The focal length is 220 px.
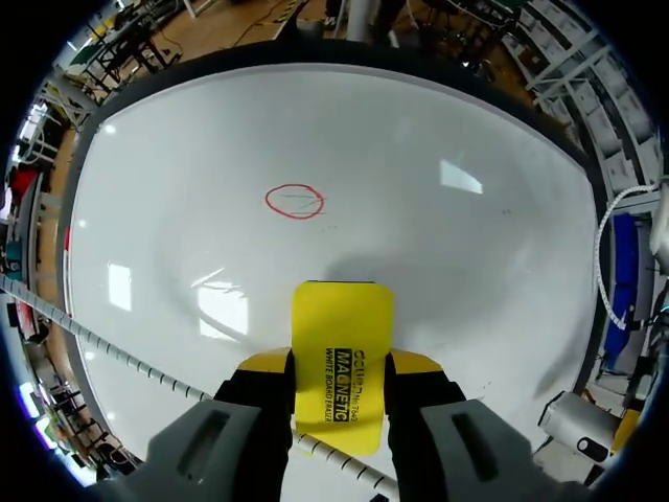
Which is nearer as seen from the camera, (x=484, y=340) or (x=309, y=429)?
(x=309, y=429)

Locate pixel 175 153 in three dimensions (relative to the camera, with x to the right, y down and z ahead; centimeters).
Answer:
(-15.5, -9.7, 14.7)

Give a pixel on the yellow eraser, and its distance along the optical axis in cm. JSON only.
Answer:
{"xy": [342, 313], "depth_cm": 9.1}

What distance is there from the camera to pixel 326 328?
90mm

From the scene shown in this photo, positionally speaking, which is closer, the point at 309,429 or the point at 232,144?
the point at 309,429

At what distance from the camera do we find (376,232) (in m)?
0.16

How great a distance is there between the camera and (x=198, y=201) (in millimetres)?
148

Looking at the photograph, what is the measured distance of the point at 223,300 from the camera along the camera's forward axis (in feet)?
0.48

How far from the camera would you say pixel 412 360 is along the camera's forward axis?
0.09 metres

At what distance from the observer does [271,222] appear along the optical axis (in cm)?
15.2

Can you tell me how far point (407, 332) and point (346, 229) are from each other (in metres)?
0.09

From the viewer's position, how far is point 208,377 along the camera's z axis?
0.473ft

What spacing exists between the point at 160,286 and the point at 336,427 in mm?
176

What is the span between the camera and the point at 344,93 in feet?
0.52

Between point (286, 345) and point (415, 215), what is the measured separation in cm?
13.6

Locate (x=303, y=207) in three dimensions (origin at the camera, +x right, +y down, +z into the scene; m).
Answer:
(-0.026, -0.034, 0.153)

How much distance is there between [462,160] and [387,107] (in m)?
0.08
